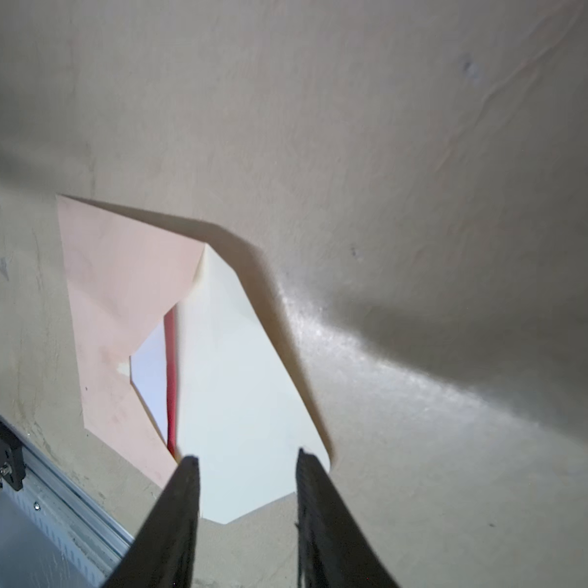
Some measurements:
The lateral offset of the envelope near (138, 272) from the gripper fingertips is 5.3 cm left.
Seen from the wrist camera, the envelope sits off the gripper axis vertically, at 2.0 cm up.
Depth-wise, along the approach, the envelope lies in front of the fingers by 9.0 cm.
